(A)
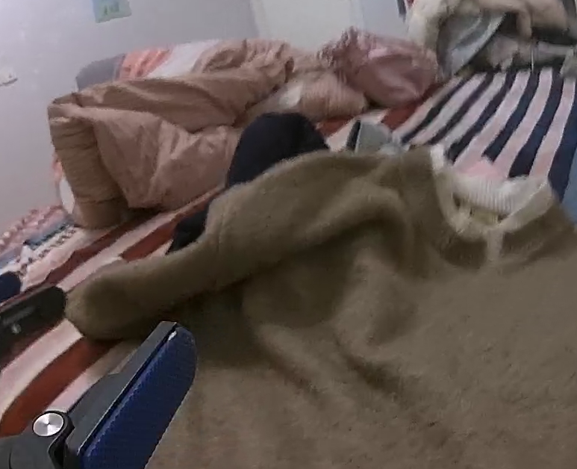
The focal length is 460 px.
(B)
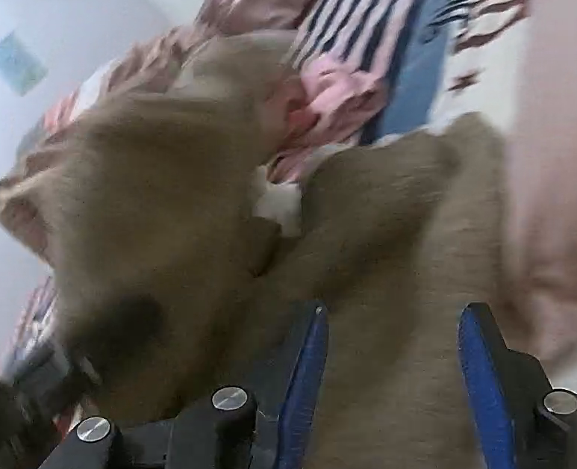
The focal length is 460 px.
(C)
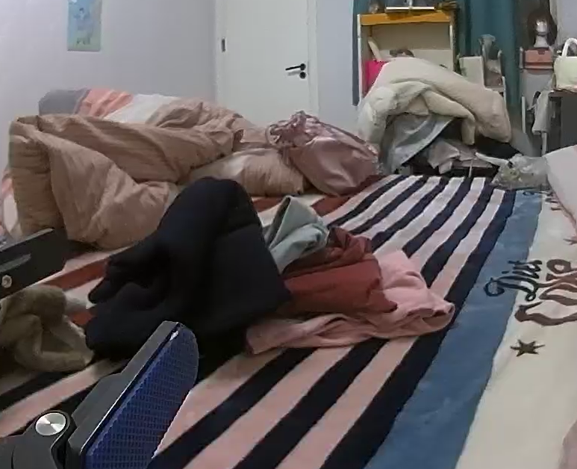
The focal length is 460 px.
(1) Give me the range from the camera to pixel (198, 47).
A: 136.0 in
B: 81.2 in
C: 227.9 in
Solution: A
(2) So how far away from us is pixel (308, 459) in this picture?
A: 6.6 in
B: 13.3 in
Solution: B
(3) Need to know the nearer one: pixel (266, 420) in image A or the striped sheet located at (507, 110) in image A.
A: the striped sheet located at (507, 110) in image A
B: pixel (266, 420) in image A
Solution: B
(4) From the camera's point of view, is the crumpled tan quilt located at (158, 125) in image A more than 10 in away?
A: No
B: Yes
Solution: B
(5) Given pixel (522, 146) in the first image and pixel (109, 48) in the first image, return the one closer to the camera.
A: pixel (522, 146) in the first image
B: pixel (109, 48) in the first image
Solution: A
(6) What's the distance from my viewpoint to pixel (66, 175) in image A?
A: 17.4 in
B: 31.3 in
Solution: B
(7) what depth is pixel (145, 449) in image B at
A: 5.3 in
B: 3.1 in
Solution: B
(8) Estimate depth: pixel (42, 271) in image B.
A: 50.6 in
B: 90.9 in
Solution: B
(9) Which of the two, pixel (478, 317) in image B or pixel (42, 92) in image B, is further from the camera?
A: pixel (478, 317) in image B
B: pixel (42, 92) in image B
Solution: B
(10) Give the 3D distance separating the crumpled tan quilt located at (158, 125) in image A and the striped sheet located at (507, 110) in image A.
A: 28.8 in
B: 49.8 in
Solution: A
